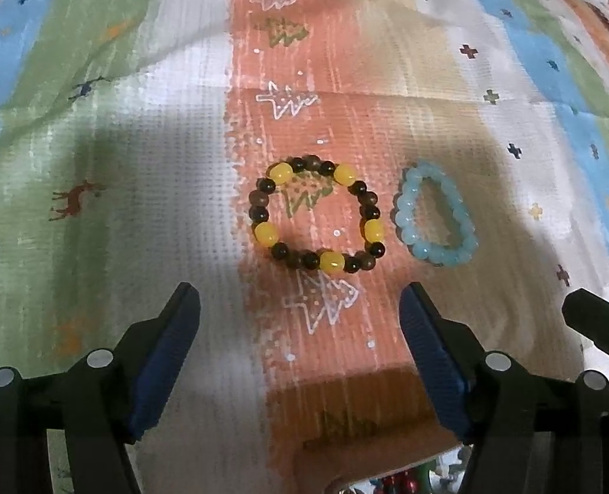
**Question:** Distance of point (441, 467) from the lens?
(A) 17 cm (B) 36 cm (C) 8 cm
**Answer:** A

**Question:** Which one is more distant from the lens: point (482, 313) or point (143, 456)?
(A) point (143, 456) (B) point (482, 313)
**Answer:** B

**Question:** What's farther from the viewpoint: point (188, 433) or point (222, 248)?
(A) point (188, 433) (B) point (222, 248)
**Answer:** B

